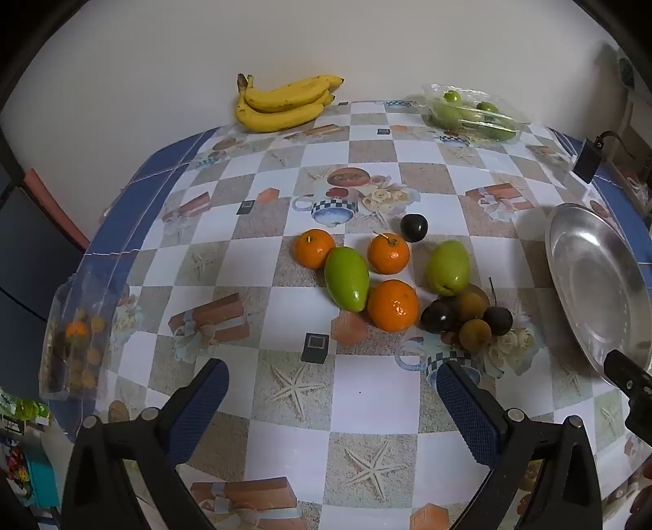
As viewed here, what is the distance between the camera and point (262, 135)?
394 millimetres

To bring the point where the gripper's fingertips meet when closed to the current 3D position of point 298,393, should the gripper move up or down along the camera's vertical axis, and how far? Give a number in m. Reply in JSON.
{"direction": "down", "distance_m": 0.048}

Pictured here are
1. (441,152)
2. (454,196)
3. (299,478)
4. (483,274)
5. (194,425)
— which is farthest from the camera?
(441,152)

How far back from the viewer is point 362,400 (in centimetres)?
17.3

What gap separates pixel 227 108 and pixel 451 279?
0.578m

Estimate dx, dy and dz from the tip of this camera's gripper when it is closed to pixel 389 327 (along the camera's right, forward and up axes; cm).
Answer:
(4.3, 4.6, 0.5)

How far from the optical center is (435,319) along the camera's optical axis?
172 millimetres

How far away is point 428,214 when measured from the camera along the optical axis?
246 millimetres

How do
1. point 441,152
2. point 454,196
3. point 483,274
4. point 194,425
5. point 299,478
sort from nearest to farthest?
point 194,425 < point 299,478 < point 483,274 < point 454,196 < point 441,152

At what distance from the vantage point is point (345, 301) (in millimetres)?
188

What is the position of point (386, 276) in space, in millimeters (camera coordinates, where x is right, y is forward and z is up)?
(50, 219, 9)

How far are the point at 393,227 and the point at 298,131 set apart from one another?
0.274 m

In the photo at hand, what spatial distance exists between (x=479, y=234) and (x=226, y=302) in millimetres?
269

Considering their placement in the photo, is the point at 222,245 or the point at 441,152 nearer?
the point at 222,245

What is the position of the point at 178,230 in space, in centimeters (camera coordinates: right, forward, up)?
(-21.4, 30.0, 8.0)

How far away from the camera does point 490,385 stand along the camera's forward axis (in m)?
0.159

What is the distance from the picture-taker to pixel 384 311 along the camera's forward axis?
0.572ft

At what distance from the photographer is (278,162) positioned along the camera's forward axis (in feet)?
1.077

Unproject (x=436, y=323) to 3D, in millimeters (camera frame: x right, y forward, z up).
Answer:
(78, 172, -27)

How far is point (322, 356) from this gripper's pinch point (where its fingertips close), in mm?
66

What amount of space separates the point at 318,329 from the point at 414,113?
0.429 m

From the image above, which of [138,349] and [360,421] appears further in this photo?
[138,349]

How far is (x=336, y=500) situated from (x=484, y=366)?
15.5 centimetres

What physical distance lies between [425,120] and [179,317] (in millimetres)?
480

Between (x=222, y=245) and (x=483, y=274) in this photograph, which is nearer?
(x=483, y=274)

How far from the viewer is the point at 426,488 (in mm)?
131

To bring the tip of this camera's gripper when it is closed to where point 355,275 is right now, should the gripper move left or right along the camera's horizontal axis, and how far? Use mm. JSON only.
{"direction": "right", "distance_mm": 19}
